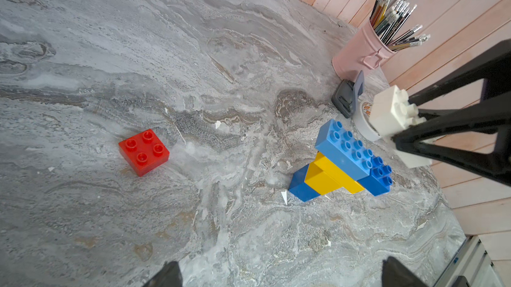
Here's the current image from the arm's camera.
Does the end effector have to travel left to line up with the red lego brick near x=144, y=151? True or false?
True

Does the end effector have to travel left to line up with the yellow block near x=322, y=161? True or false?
False

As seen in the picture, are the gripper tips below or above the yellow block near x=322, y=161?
Below

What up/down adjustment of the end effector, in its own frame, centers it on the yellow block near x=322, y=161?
Down: 2.3 cm

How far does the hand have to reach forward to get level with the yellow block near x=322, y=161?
13.3 cm

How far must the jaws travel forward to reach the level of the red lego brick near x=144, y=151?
11.5 cm

